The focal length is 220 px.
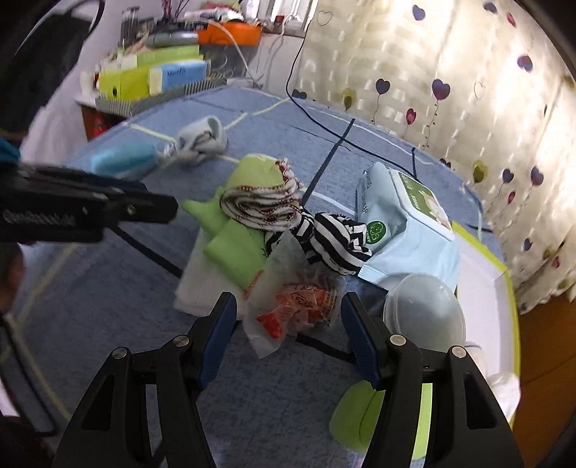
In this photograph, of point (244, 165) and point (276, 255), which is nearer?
point (276, 255)

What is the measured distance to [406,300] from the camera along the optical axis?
0.381ft

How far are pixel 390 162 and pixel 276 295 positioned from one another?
35.5 centimetres

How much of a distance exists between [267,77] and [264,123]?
0.481m

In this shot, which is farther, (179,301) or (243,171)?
(243,171)

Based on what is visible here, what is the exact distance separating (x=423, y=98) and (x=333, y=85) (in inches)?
10.38

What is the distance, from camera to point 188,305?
5.14 inches

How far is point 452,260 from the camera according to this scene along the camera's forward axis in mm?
153

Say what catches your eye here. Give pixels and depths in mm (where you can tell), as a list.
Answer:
- flat green cloth (234, 248): 137 mm
- crinkly clear bag (295, 306)
- striped sock (334, 238): 138 mm
- wipes pack (407, 234): 149 mm
- clear round tub (424, 316)

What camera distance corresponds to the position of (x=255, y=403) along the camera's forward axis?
110 millimetres

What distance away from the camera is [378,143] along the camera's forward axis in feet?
1.388

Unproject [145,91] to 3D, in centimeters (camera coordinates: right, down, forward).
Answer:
(-33.5, -35.7, 35.7)

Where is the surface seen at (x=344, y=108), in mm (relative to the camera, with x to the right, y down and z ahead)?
(163, -371, 526)

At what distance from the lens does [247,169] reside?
0.170 meters

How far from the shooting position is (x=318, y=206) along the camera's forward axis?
9.32 inches

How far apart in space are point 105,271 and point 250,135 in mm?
272

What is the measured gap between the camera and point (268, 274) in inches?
5.34

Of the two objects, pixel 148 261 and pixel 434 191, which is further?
pixel 434 191
